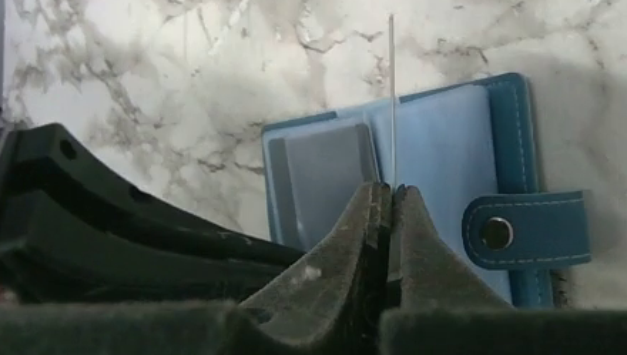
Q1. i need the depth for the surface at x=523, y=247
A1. 0.179 m

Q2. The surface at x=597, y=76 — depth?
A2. 0.176 m

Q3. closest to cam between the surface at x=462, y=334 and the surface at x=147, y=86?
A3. the surface at x=462, y=334

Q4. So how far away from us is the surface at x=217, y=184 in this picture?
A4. 0.364 m

